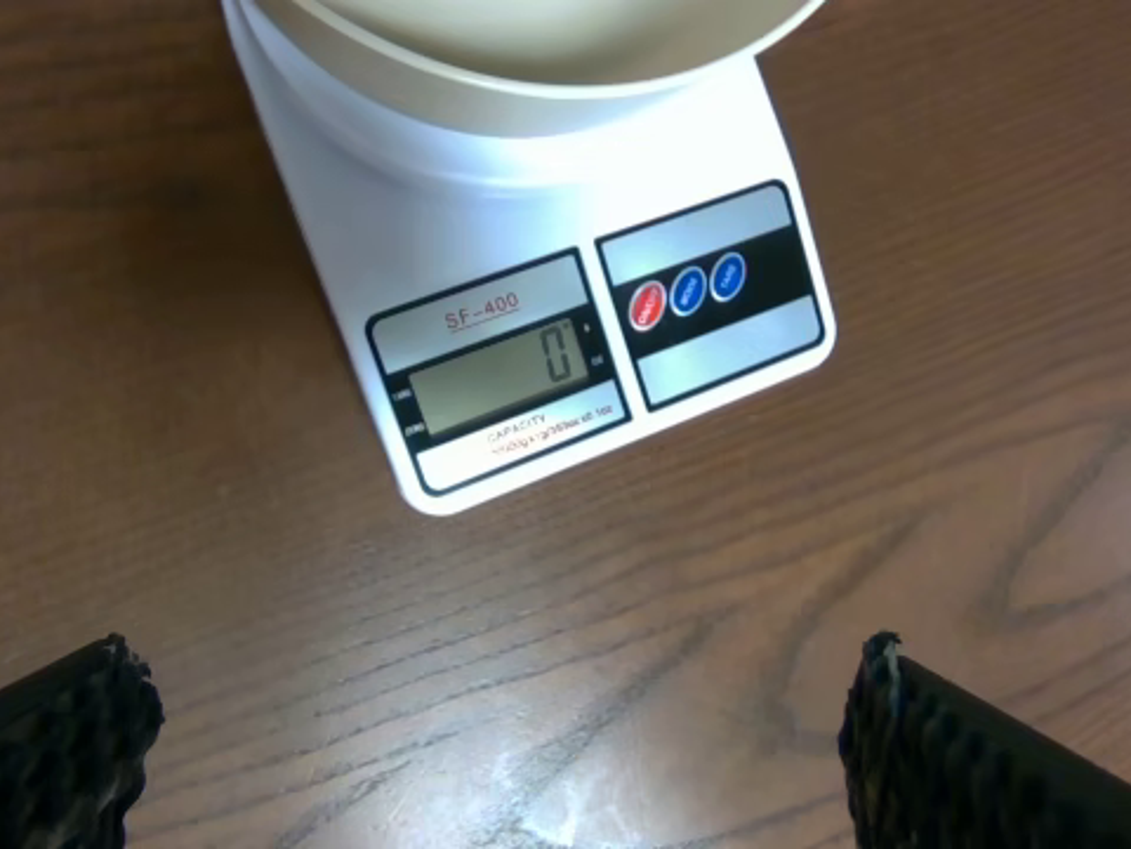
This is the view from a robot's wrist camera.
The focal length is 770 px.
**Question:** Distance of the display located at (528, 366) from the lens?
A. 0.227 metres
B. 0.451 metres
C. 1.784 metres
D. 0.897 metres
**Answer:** A

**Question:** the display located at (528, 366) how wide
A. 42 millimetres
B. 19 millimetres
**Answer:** B

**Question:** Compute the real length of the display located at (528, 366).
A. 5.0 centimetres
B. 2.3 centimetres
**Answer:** A

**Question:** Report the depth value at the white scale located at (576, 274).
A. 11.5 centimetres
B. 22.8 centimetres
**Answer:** B

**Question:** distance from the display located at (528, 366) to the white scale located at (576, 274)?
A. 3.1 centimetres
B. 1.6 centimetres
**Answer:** A

